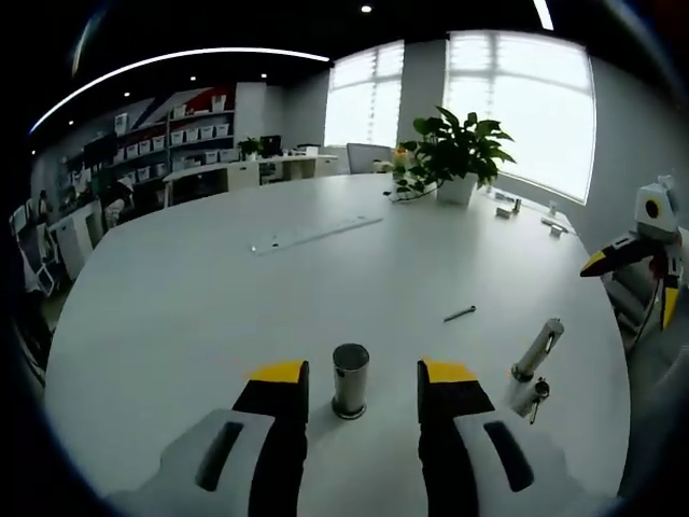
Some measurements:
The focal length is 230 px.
Please report the distance between the lens and the bare metal pin located at x=347, y=379. In mm, please.
Along the camera's viewing axis, the bare metal pin located at x=347, y=379 is 112 mm out.
Which is nearer in depth, pixel x=321, y=422 or the loose cotter pin located at x=461, y=312?
Comparing how far pixel x=321, y=422 and the loose cotter pin located at x=461, y=312 are from the camera, the nearer is pixel x=321, y=422.
How distant is the bare metal pin located at x=347, y=379 from the loose cotter pin located at x=461, y=312? In mm, please.
The distance separating the loose cotter pin located at x=461, y=312 and the bare metal pin located at x=347, y=379 is roughly 179 mm.
Who is nearer to the camera, pixel x=528, y=323 or pixel x=212, y=225?
For pixel x=528, y=323 versus pixel x=212, y=225, closer to the camera is pixel x=528, y=323.
